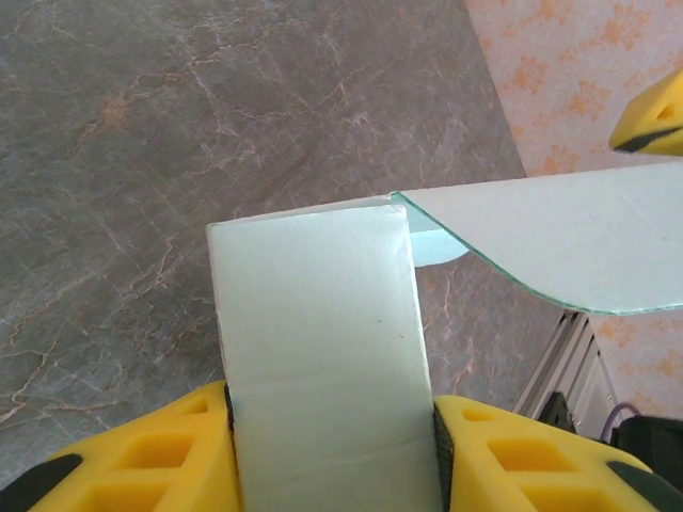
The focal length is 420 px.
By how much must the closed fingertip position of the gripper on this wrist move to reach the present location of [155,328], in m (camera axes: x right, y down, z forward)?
(-0.092, 0.001, 0.116)

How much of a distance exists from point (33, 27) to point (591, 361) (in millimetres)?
750

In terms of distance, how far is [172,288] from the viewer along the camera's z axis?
220mm

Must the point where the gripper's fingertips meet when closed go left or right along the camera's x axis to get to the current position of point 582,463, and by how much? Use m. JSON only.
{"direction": "right", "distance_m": 0.035}

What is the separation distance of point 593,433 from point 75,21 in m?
0.732

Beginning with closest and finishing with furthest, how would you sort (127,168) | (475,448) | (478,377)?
1. (475,448)
2. (127,168)
3. (478,377)

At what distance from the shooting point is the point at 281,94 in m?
0.304

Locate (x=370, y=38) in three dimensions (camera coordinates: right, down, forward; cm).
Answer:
(3.3, -21.1, 40.4)

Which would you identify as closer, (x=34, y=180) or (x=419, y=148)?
(x=34, y=180)

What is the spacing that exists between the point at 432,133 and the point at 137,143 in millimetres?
319

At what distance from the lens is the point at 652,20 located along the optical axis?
519mm

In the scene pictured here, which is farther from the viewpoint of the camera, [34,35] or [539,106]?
[539,106]

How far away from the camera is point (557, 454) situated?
64mm

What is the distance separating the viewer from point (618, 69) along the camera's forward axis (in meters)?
0.552

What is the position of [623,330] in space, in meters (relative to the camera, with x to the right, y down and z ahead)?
(0.446, 0.113, 0.645)

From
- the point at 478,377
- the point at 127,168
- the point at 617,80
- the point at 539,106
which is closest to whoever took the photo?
the point at 127,168

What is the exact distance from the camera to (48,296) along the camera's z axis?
0.181m

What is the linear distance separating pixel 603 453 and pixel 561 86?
0.666 metres

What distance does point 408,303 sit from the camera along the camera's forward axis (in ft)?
0.274

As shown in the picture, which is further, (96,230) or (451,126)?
(451,126)

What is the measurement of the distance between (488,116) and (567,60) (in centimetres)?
14.6

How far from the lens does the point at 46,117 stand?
19.4cm

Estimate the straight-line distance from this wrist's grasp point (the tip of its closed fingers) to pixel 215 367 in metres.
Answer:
0.151

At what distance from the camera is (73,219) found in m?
0.194

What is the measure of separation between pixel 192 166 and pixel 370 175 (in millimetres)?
163

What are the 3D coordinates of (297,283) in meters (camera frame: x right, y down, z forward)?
(-0.008, 0.005, 0.082)

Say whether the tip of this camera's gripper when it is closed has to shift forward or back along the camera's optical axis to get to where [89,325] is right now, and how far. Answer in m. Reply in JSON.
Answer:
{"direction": "forward", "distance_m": 0.096}
